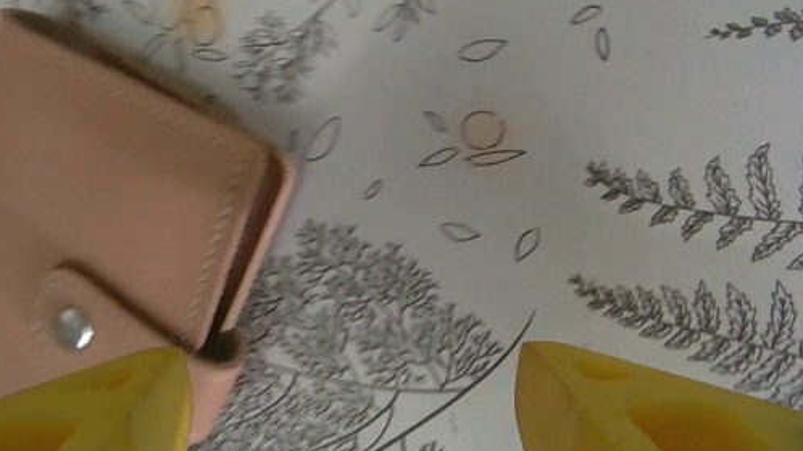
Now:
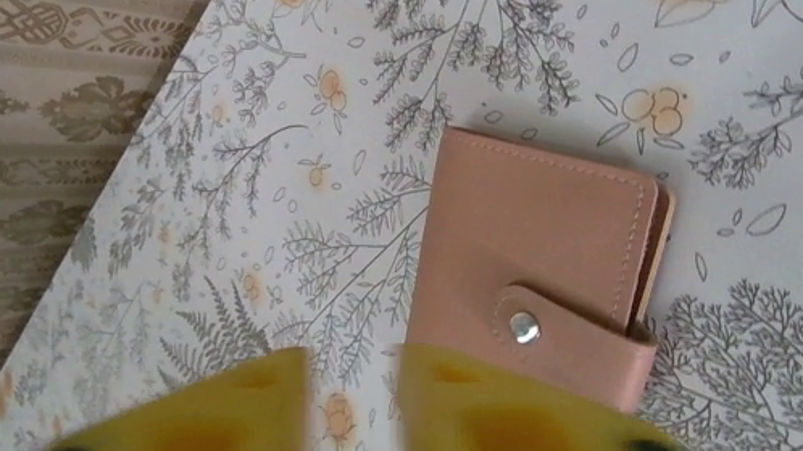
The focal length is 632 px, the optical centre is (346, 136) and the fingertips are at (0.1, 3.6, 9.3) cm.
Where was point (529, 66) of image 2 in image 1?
out of view
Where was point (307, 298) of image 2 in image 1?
out of view
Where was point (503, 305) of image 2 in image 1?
[49, 293]
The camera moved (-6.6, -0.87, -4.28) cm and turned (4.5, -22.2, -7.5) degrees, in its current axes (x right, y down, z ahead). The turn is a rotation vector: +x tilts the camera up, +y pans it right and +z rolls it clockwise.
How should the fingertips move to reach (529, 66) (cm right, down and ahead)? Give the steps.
Match in image 1: out of view, so can't triangulate
Depth ≈ 21.0 cm
Right of the camera = (x − centre x) × depth ÷ focal length = (529 − 346) × 21.0 ÷ 632 = 6.1 cm
Down from the camera = (y − centre y) × depth ÷ focal length = (66 − 136) × 21.0 ÷ 632 = -2.3 cm
From the fingertips = (right, down, depth) − fingertips = (6.1, -2.3, 21.0) − (0.1, 3.6, 9.3) = (6.0, -5.9, 11.7) cm
Between the fingers? no
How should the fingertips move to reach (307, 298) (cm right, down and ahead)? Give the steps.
Match in image 1: out of view, so can't triangulate
Depth ≈ 29.4 cm
Right of the camera = (x − centre x) × depth ÷ focal length = (307 − 346) × 29.4 ÷ 632 = -1.8 cm
Down from the camera = (y − centre y) × depth ÷ focal length = (298 − 136) × 29.4 ÷ 632 = 7.5 cm
From the fingertips = (right, down, depth) − fingertips = (-1.8, 7.5, 29.4) − (0.1, 3.6, 9.3) = (-1.9, 3.9, 20.1) cm
Between the fingers? no
